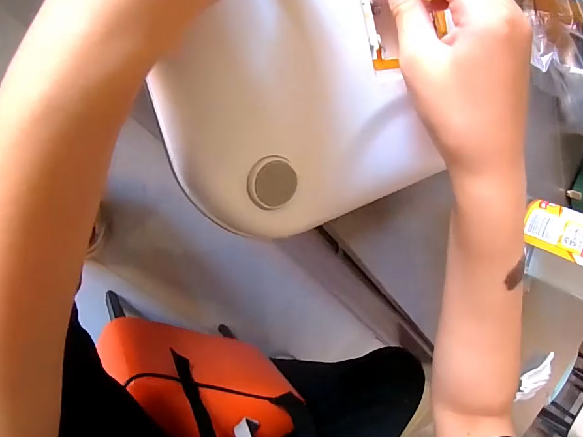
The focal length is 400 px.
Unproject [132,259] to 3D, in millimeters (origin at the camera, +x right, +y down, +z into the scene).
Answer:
(-263, 63, 625)

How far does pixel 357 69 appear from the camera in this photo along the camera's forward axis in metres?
0.19

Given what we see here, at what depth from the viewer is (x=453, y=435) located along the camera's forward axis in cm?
24.0

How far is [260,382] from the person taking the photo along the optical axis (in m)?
0.49

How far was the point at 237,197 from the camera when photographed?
172mm

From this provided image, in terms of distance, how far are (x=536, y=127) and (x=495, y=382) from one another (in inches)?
10.13

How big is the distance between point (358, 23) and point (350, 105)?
0.141ft

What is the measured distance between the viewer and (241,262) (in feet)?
2.55

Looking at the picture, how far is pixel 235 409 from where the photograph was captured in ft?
1.42

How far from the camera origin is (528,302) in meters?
0.41

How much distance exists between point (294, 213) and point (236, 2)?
0.10 meters

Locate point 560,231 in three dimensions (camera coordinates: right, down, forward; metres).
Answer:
(0.209, 0.002, 0.261)

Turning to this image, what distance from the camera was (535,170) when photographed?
36.3cm

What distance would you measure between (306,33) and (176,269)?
57.1 cm

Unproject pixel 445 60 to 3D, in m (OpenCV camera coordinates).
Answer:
(0.065, -0.069, 0.153)

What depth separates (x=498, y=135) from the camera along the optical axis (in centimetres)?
15.5
